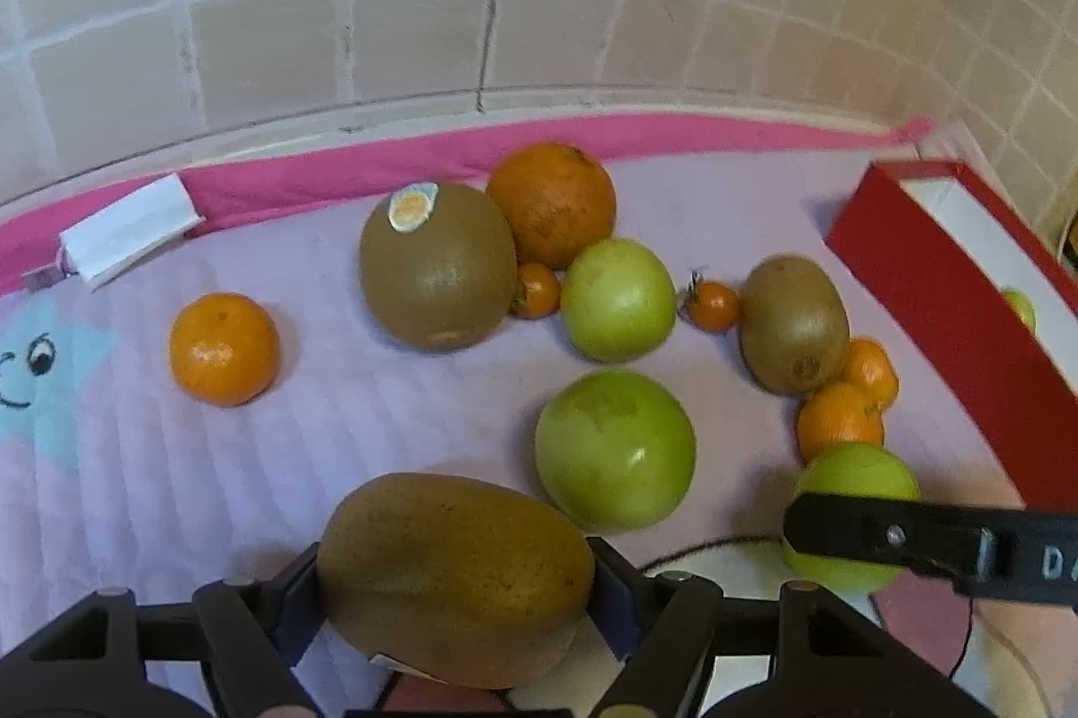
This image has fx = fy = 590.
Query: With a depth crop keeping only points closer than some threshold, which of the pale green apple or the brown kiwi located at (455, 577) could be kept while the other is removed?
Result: the brown kiwi
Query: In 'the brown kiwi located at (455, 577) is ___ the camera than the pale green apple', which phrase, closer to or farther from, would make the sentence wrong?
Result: farther from
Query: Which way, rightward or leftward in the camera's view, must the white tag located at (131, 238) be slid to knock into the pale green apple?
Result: rightward
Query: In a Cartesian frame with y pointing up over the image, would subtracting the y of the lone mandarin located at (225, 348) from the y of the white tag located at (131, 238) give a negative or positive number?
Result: positive
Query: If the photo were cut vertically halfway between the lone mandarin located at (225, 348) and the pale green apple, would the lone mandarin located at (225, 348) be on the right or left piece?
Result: left
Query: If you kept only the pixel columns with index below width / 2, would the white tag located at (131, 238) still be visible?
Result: yes
